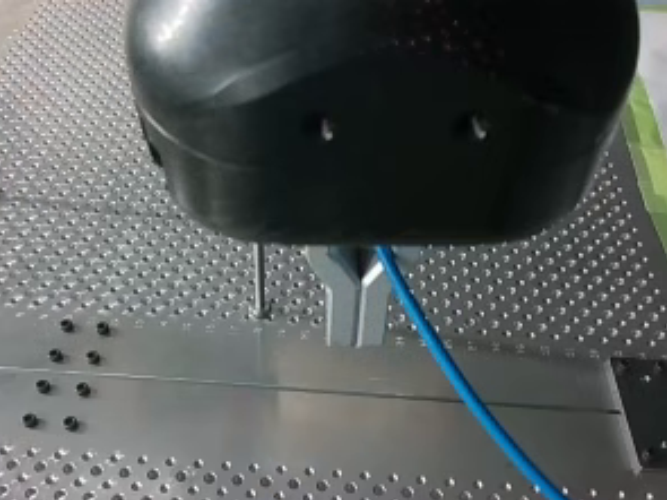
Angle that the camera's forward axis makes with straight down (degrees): 45
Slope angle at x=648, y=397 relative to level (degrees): 1
